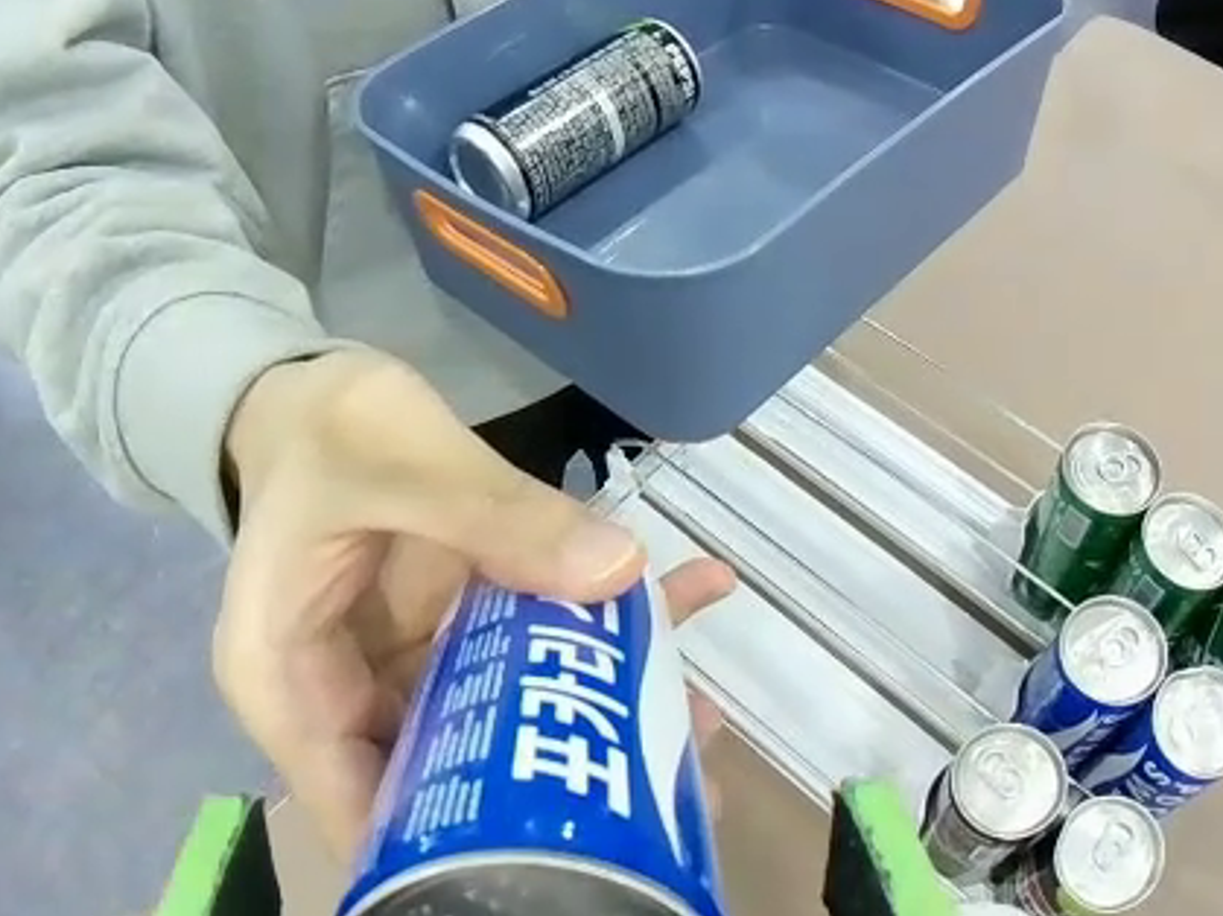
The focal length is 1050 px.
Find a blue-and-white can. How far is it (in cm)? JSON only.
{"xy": [1096, 675], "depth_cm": 40.6}
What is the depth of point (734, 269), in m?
0.316
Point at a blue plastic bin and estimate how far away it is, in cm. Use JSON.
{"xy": [655, 296], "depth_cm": 32.1}
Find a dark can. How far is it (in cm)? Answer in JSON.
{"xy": [558, 135], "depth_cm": 43.9}
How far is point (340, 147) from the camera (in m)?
0.510
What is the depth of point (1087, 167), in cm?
73.7
